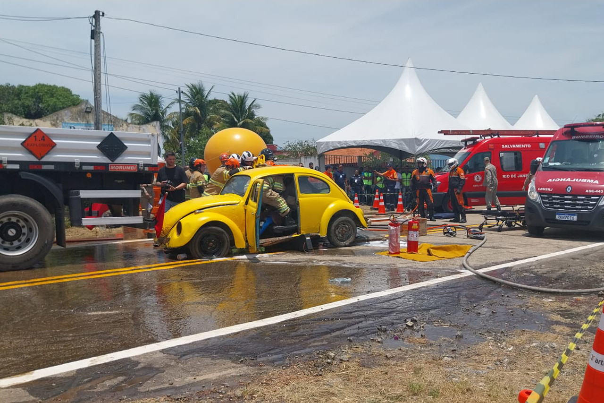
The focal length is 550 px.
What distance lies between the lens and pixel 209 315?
19.3 ft

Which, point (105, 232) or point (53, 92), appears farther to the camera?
point (53, 92)

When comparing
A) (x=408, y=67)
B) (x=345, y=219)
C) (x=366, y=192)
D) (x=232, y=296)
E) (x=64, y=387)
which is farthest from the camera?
(x=408, y=67)

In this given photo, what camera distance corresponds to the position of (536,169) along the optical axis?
1248 centimetres

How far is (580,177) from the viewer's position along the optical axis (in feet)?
36.9

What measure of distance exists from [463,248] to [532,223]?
2.88 metres

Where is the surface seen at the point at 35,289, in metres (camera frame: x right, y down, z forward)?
(-3.39, 1.12, 7.04)

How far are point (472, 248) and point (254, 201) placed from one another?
3844 mm

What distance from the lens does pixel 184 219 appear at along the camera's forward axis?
8.90 meters

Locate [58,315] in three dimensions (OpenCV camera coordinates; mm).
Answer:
(-2591, 1216, 5906)

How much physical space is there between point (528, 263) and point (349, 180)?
52.4 ft

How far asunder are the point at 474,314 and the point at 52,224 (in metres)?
6.17

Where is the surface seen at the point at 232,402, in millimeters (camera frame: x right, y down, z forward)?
(-465, 1349, 3730)

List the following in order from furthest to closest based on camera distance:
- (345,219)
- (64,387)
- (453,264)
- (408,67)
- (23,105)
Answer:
(23,105) → (408,67) → (345,219) → (453,264) → (64,387)

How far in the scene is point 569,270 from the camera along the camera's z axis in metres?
8.09

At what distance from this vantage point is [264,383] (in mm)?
4023

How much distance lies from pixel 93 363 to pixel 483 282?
4966mm

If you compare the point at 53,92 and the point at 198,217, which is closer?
the point at 198,217

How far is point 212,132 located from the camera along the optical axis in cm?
4547

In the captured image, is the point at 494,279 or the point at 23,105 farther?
the point at 23,105

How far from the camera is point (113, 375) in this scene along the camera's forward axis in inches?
168

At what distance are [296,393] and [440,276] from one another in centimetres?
439

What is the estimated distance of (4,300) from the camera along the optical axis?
650 cm
